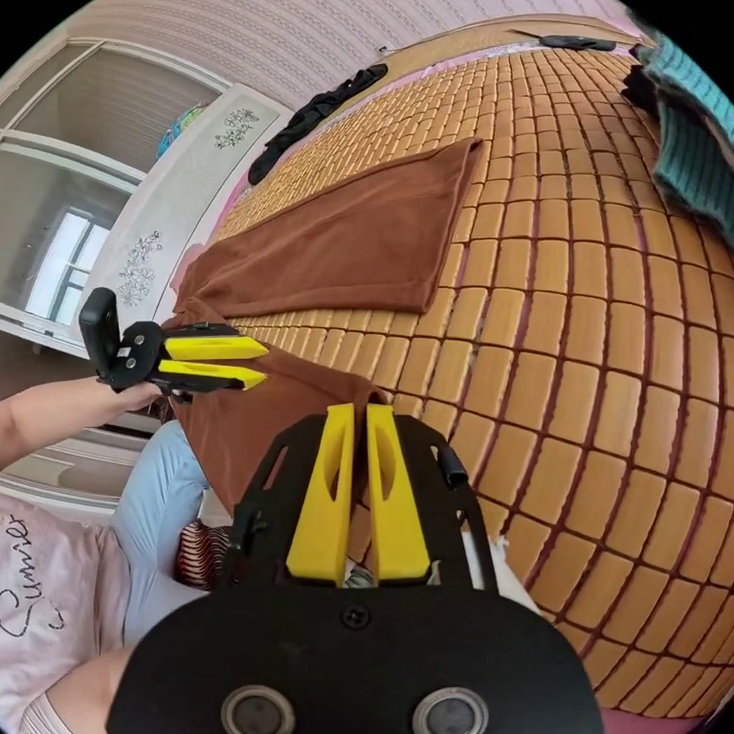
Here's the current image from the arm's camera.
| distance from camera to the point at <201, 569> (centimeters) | 34.4 |
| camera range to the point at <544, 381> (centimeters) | 11.2 |
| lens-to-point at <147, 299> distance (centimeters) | 101.0 |
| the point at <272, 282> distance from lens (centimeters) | 33.3 |
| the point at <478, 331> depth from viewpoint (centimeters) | 14.3 |
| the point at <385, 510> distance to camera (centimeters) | 6.7 |
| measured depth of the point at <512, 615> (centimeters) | 3.5 |
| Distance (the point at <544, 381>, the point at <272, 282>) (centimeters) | 32.5 |
